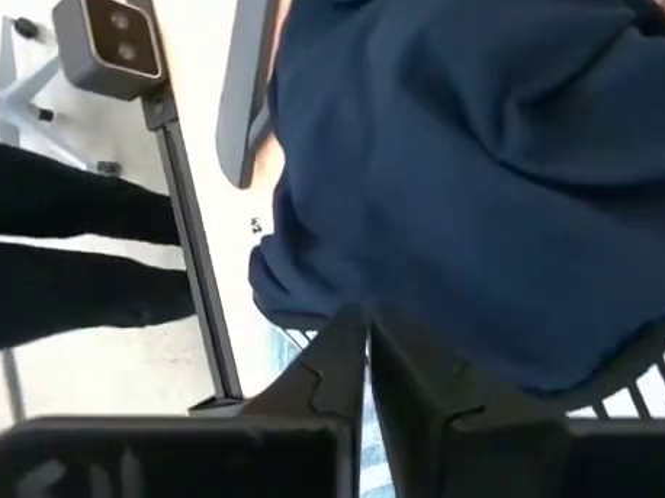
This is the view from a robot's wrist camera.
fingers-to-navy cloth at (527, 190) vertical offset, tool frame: 29 millimeters up
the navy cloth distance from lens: 104 millimeters
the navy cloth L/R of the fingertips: right
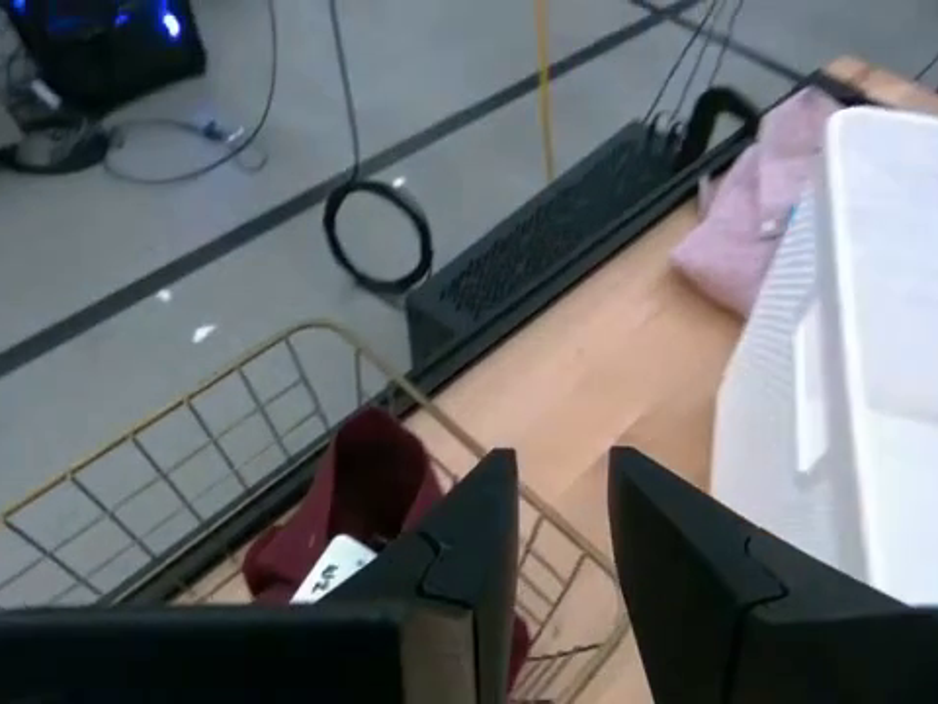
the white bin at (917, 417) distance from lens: 446 millimeters
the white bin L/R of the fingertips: right
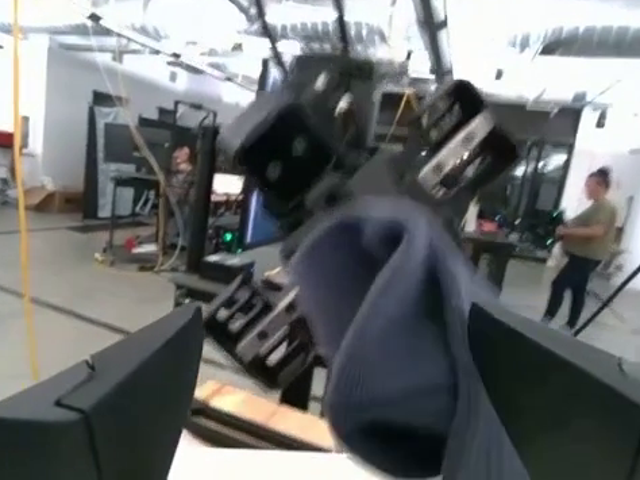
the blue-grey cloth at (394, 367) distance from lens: 110 millimeters
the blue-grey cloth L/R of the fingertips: right
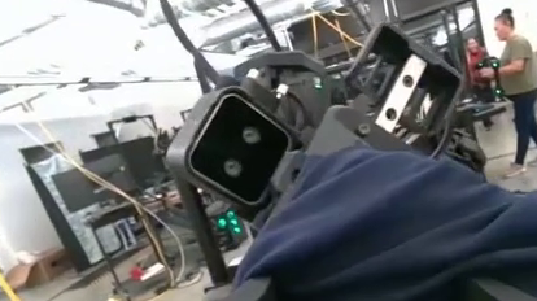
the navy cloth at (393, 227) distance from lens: 107 millimeters
